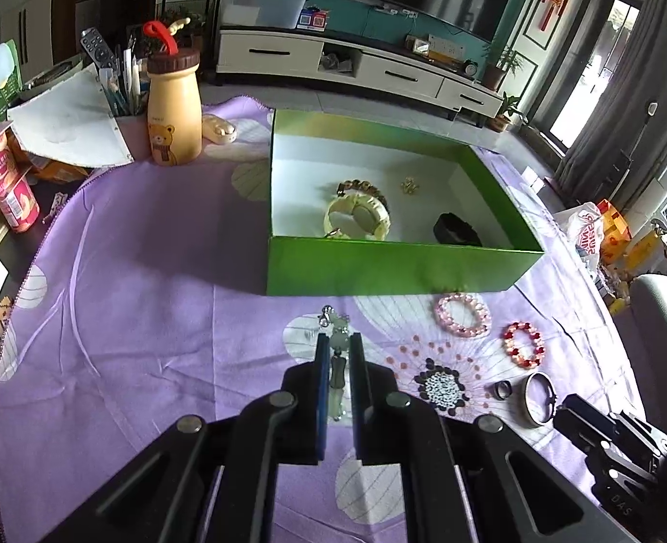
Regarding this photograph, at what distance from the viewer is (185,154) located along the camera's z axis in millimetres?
314

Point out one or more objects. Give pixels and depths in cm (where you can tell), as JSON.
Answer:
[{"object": "green box", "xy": [386, 269], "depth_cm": 23.3}, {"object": "bear bottle", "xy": [175, 113], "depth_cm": 26.7}, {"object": "pale green bead bracelet", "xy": [338, 341]}, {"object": "cream bangle", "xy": [357, 213]}]

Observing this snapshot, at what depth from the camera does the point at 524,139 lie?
2263 mm

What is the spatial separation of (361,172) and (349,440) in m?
0.32

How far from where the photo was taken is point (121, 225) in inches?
9.67

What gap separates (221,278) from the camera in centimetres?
24.2

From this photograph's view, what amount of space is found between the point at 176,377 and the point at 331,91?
6.271 feet

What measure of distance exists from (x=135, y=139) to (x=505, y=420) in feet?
1.67

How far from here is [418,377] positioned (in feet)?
0.75

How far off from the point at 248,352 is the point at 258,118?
1.229 feet

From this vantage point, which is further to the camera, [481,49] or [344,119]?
[481,49]

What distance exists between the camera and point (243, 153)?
35.5cm

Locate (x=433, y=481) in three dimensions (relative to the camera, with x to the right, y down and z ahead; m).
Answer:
(0.019, 0.040, 0.044)

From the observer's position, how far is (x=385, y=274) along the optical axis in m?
0.24

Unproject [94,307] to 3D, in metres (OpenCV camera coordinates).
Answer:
(-0.202, 0.032, 0.192)

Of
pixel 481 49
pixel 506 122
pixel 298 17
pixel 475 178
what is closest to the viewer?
pixel 475 178

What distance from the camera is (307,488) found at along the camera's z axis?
16.1cm

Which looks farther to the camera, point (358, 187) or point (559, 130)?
point (559, 130)
